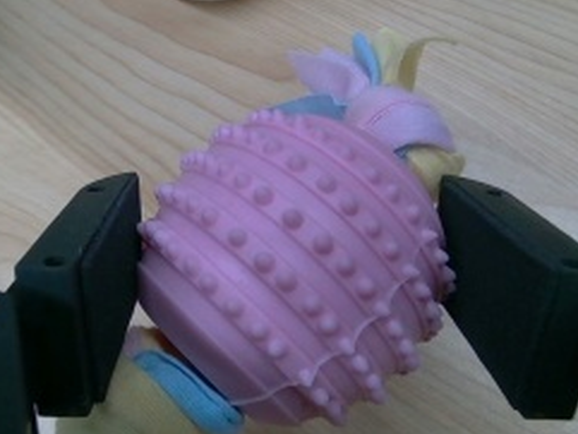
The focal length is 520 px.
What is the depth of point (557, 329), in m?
0.070
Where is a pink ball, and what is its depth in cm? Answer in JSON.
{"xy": [298, 276], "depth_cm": 7.5}
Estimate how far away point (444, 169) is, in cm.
9.9
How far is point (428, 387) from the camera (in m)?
0.150
